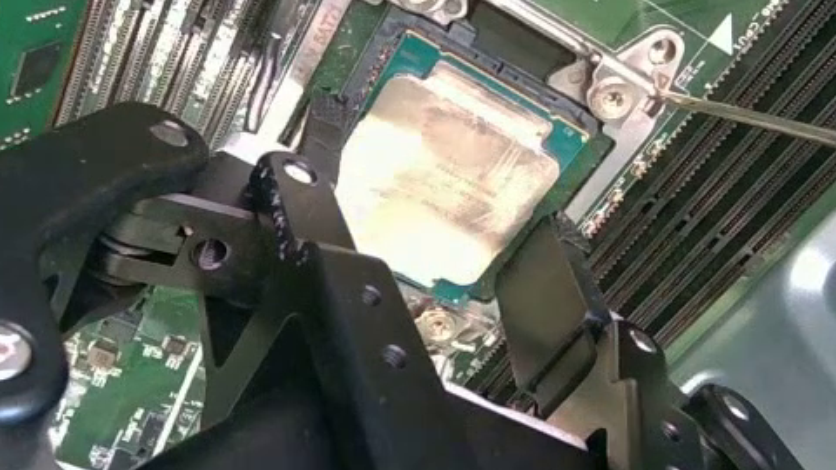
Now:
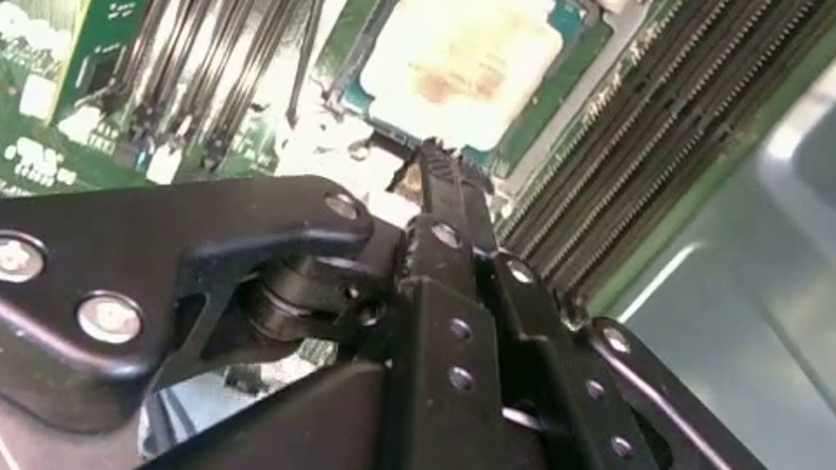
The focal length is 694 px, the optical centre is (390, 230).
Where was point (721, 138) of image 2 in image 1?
[742, 261]
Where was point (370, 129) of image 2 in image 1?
hidden
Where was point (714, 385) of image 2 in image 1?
out of view
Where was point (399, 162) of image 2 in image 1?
hidden
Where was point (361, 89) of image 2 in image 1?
hidden
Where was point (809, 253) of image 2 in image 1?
out of view
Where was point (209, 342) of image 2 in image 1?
on the gripper
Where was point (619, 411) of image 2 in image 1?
on the gripper
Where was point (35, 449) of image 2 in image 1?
on the gripper
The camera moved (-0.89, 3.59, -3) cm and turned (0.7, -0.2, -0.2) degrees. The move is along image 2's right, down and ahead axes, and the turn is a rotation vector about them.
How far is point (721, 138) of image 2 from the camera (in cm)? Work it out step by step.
In image 1: (742, 261)
Lens distortion: small
Corrected for the turn = (742, 261) rotated by (-0.7, 0.2, 0.2) degrees = (745, 271)
Shift in y = 271 - 138 = 133 px
Pixels from centre = 271 - 230 = 41 px
Depth = (focal length * move down - pixels from centre * move ahead) / shift = (694 * 3.59 - 41 * (-3)) / 133 = (2491.46 - (-123)) / 133 = 2614.46 / 133 = 19.7 cm
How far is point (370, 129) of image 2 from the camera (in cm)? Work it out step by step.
In image 1: hidden, so can't triangulate
Estimated depth: about 19.3 cm
